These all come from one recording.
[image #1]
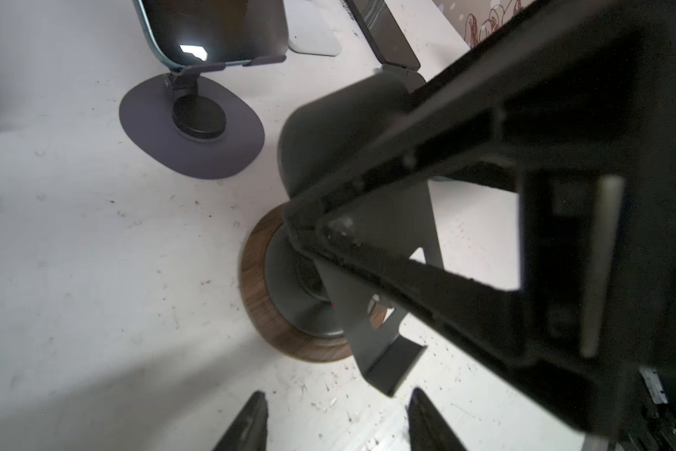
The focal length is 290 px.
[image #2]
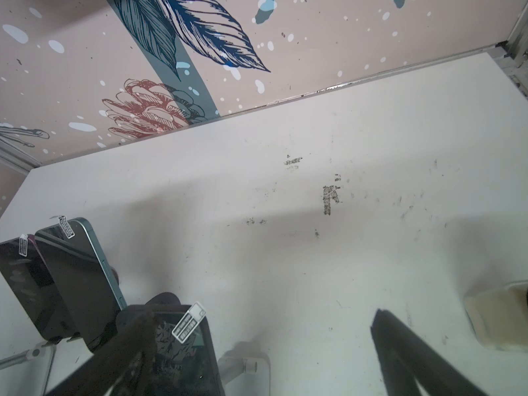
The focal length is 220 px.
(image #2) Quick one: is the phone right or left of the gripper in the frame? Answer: left
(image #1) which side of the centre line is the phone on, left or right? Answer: left
